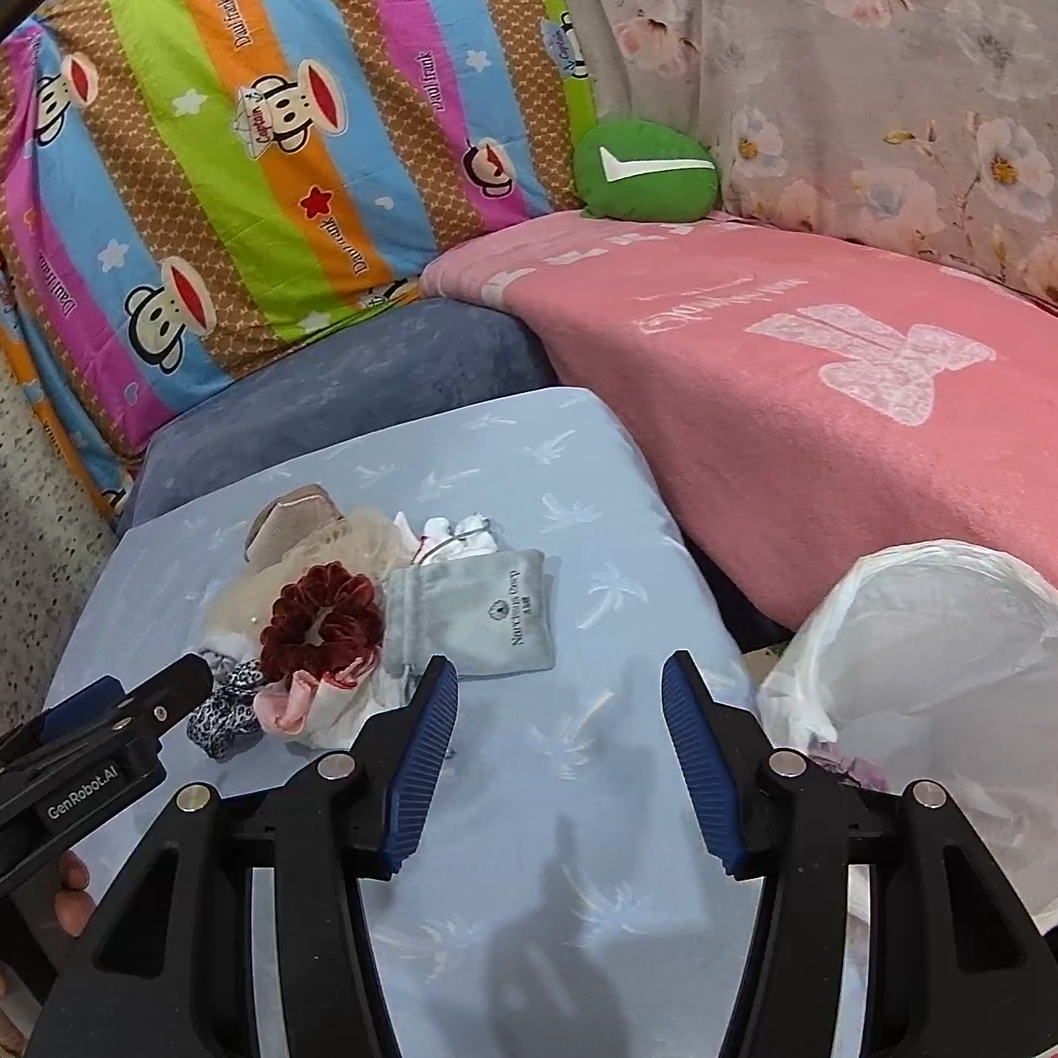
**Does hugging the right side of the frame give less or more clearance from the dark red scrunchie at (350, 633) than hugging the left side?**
More.

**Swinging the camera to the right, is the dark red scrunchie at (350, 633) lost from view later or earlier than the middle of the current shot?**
Earlier.

